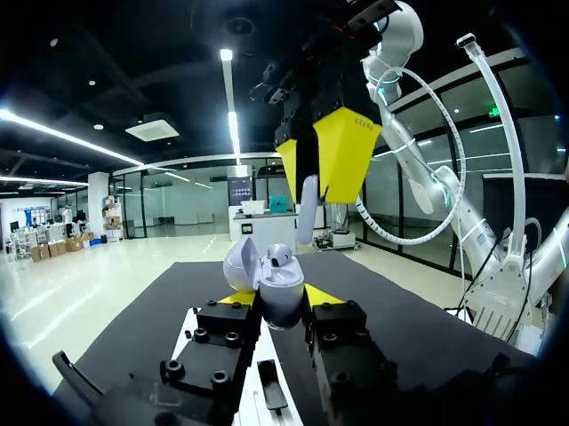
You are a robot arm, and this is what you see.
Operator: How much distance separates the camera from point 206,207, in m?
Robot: 4.609 m.
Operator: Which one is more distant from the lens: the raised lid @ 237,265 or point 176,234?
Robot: Point 176,234.
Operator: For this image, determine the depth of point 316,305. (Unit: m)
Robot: 0.083 m.
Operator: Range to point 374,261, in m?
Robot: 2.525 m.
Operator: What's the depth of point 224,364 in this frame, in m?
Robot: 0.047 m.
